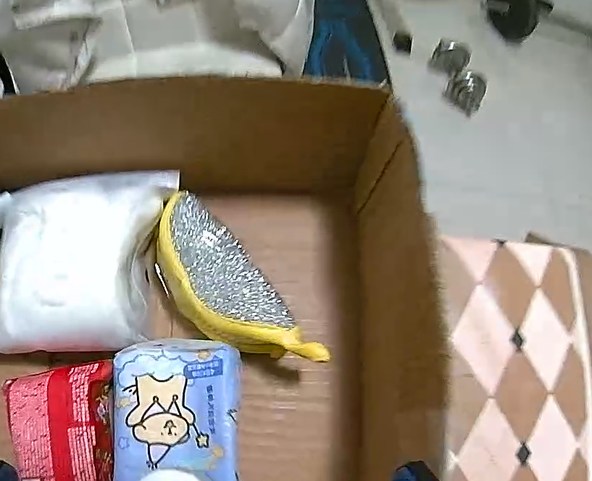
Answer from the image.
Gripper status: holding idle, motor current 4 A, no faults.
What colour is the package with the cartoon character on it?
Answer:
Light blue
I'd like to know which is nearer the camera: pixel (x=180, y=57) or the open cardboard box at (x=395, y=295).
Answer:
the open cardboard box at (x=395, y=295)
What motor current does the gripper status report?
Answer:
4 A
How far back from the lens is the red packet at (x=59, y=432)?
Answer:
~0.200 meters
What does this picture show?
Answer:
An open cardboard box holds a white plastic-wrapped pack, a red packet, a blue cartoon package and a silver item with yellow edging, with a patterned surface and a pale floor outside it.
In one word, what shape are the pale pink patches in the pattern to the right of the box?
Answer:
Diamond
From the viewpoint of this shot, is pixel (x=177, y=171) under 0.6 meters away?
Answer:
yes
